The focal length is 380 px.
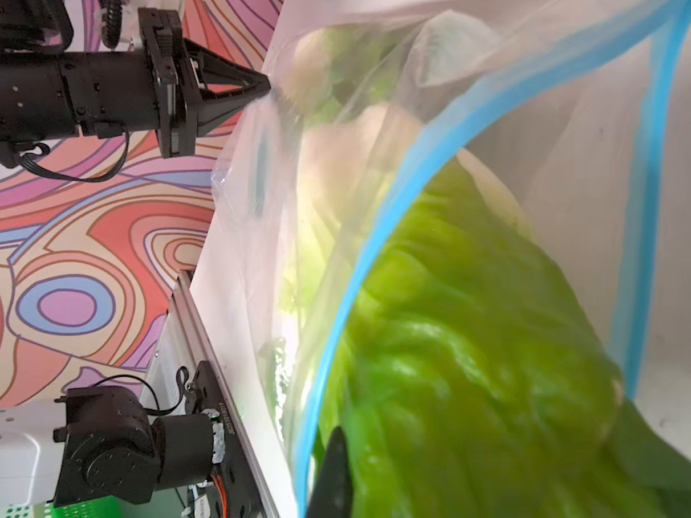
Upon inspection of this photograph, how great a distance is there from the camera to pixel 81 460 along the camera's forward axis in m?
0.334

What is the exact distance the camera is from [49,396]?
62.5 centimetres

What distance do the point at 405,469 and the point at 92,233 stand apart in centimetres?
61.8

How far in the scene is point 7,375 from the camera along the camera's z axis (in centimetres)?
58.1

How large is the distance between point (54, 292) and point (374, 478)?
0.647m

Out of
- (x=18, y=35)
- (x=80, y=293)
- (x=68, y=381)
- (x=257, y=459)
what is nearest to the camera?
(x=18, y=35)

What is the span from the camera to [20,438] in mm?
314

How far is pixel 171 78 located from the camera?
0.272m

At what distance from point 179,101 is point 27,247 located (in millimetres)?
388

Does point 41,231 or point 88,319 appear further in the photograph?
point 88,319

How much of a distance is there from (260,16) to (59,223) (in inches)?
15.66

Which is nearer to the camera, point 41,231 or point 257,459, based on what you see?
point 257,459

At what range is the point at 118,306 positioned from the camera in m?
0.621

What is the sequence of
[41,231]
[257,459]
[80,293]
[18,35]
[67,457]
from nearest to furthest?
[18,35], [67,457], [257,459], [41,231], [80,293]

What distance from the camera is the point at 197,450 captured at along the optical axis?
40.1 cm

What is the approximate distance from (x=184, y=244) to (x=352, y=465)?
0.616m

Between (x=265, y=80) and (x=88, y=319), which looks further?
(x=88, y=319)

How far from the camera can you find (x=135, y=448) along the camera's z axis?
35.7 centimetres

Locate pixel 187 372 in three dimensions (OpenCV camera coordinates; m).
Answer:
(-0.203, 0.134, 0.513)

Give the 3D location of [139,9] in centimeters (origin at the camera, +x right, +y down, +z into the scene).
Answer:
(-15.4, -17.5, 27.9)

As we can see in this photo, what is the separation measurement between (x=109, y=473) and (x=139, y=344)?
350 mm

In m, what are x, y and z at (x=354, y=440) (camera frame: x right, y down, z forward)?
(0.002, 0.034, 0.081)

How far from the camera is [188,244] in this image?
2.092 ft
